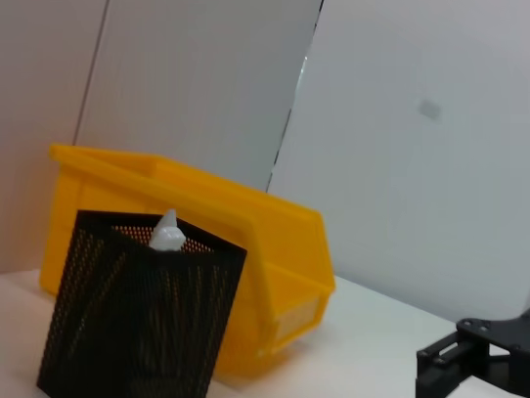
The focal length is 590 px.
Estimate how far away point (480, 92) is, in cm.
80.1
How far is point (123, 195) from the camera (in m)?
0.45
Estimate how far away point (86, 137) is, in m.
0.54
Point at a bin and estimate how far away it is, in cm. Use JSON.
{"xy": [286, 289], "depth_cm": 53.2}
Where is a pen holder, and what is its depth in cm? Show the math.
Position in the image: (138, 326)
Endpoints: (55, 310), (217, 350)
Apparent size = sqrt((217 - 55)^2 + (350 - 310)^2) = 167 px
True size: about 9.5 cm
Distance from the camera = focal length * true size / apparent size = 590 * 9.5 / 167 = 33.6 cm
